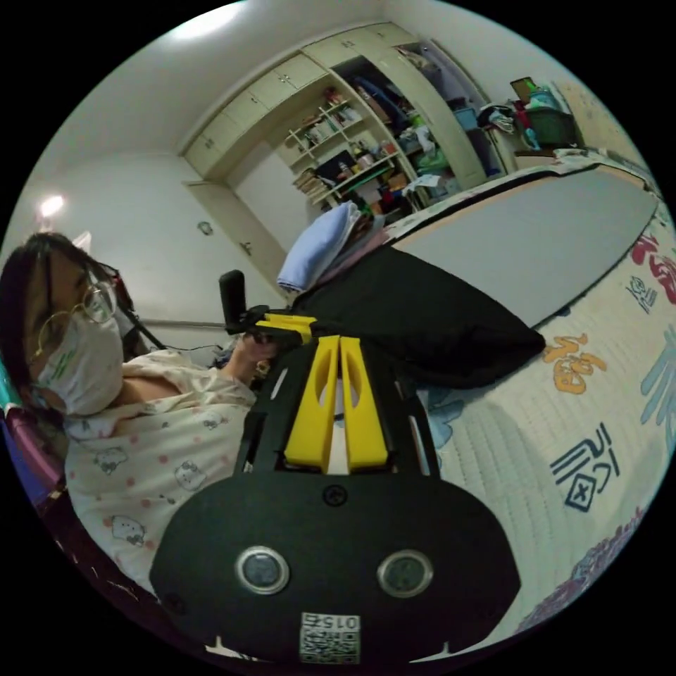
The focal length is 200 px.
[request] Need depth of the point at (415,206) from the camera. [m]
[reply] 3.01
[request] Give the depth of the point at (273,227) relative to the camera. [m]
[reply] 4.85
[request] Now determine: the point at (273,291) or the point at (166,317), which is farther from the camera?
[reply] point at (273,291)
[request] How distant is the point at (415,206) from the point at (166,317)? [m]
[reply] 4.35
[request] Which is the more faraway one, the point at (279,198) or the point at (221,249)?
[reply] point at (279,198)
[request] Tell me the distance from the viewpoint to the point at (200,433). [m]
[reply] 0.36
